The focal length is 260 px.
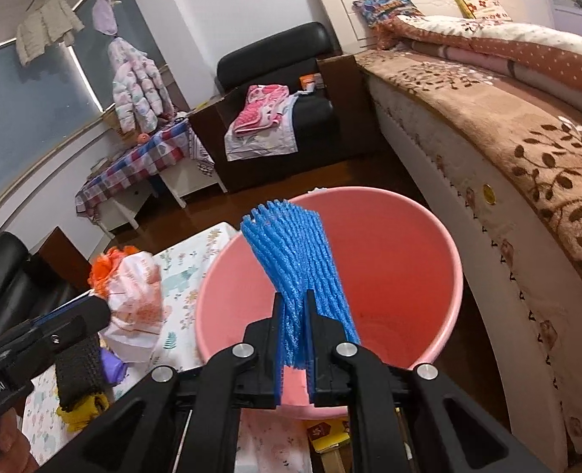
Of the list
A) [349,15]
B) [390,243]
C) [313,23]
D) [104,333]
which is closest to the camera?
[104,333]

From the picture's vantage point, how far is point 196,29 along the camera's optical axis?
54.10 inches

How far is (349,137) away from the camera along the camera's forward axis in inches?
48.12

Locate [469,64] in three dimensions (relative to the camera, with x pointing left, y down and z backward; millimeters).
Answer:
(-530, -507, -518)

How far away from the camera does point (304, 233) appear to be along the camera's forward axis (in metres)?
0.14

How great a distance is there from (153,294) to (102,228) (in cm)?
227.7

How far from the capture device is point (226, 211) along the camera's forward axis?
142.8cm

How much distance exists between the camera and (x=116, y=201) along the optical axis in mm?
1644

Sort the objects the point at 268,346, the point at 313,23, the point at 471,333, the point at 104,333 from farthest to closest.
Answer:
the point at 313,23, the point at 471,333, the point at 104,333, the point at 268,346

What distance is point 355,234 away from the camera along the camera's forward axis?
0.941 feet

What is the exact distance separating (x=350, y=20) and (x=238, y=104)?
929 mm

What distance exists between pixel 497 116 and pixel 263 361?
19.14 inches

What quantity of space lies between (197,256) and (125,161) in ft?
4.93

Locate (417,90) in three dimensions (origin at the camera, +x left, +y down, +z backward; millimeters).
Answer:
(-317, -365, -529)

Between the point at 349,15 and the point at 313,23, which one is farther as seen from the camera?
the point at 313,23

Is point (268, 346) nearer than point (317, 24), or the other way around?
point (268, 346)

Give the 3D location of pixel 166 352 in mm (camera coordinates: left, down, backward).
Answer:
(134, 125, -240)

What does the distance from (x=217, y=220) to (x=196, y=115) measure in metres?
0.58

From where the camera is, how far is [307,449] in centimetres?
23.8

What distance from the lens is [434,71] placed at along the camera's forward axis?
570 millimetres

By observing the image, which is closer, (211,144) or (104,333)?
(104,333)

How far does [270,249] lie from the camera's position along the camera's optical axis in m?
0.13

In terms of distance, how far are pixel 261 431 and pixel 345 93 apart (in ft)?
4.12
